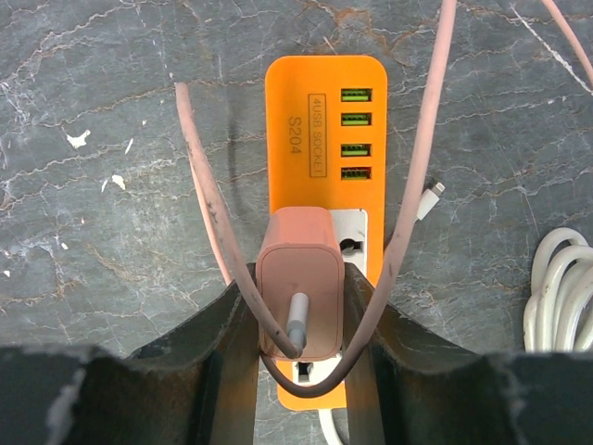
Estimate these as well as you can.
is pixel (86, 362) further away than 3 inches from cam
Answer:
No
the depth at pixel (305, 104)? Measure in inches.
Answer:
6.1
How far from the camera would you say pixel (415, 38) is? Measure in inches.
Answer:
7.3
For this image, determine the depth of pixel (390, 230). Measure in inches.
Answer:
8.1
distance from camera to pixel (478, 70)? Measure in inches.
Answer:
7.5
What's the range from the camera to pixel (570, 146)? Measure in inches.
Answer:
7.9
